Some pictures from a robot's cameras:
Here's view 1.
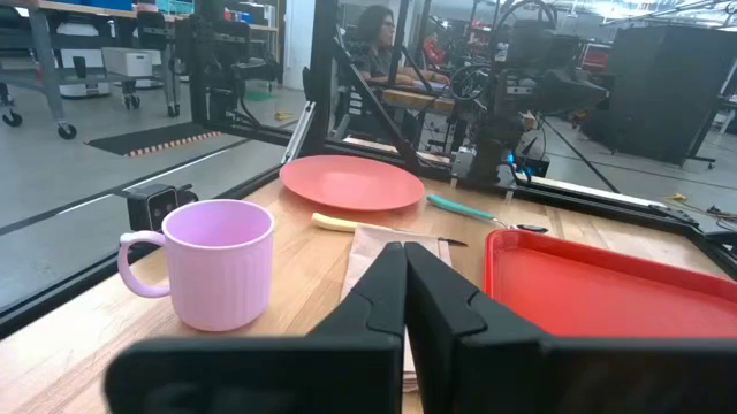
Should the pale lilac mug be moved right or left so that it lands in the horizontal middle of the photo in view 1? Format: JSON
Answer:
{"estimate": "right"}
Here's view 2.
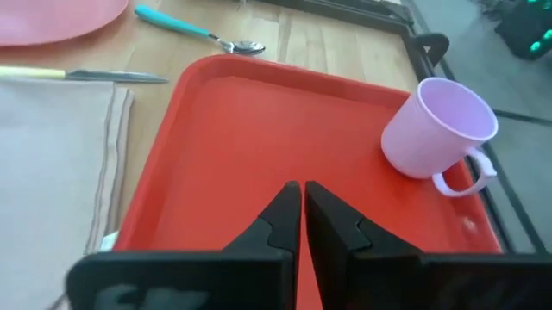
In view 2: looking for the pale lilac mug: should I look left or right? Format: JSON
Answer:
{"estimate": "right"}
